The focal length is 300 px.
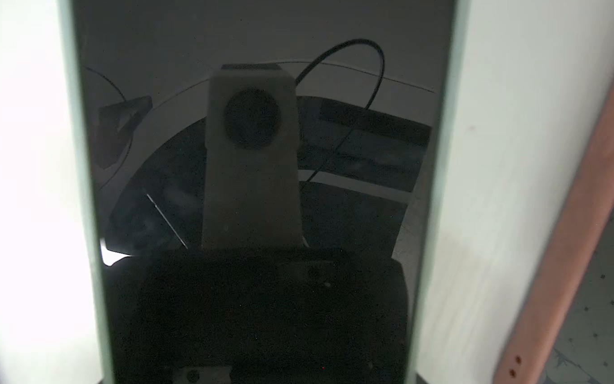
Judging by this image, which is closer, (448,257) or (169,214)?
(169,214)

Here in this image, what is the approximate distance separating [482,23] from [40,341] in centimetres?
15.8

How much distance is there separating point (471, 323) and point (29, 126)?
0.145 m

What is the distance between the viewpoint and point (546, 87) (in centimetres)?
9.6

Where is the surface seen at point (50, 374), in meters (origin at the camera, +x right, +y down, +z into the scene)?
(-0.085, 0.057, 0.087)

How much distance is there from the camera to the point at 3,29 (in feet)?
0.223

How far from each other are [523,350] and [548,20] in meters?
0.089

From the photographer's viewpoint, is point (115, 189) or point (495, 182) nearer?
point (115, 189)

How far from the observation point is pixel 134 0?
2.70 inches

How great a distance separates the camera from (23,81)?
7.1 centimetres

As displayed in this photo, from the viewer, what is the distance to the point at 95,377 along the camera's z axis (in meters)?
0.089

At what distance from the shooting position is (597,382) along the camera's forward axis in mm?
108

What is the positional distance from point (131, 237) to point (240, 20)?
6.1cm

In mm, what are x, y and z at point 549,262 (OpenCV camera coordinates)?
(71, 20, 104)

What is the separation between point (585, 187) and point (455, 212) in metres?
0.035

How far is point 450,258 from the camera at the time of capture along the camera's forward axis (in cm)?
10.1

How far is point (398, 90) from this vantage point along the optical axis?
0.282 ft

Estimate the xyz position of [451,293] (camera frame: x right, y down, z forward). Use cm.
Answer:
(4.4, 3.0, 10.3)

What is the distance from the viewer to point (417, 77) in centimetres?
8.7

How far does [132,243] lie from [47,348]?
0.165 ft

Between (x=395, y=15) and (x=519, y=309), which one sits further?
(x=519, y=309)
